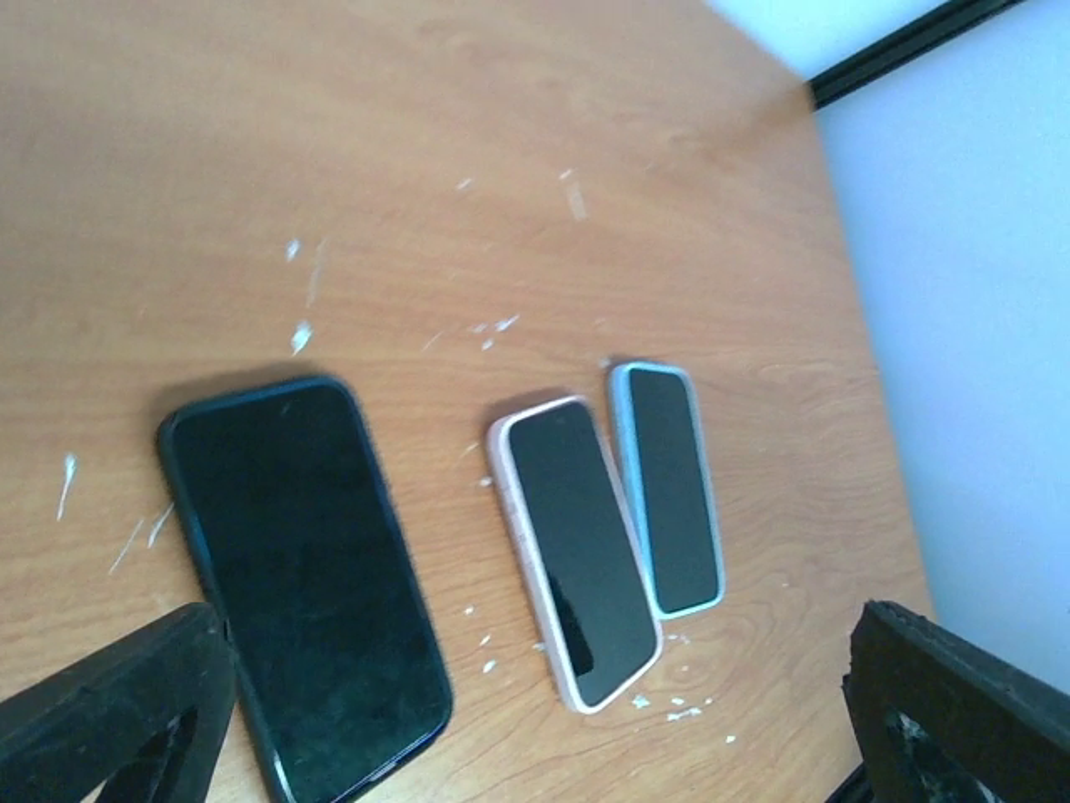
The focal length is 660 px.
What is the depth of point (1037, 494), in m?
0.67
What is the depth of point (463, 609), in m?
0.29
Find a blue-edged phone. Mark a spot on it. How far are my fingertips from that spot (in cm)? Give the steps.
Where the fingertips would meet: at (538, 643), depth ≈ 9.5 cm
Blue-edged phone: at (656, 402), depth ≈ 40.5 cm
Ahead = object depth - fingertip depth = 40.5 - 9.5 = 31.0 cm
Right of the fingertips ≈ 7.7 cm
Down from the fingertips ≈ -3.6 cm
Total distance = √(ahead² + right² + down²) = √(31.0² + 7.7² + (-3.6)²) = 32.1 cm
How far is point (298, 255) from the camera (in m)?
0.28
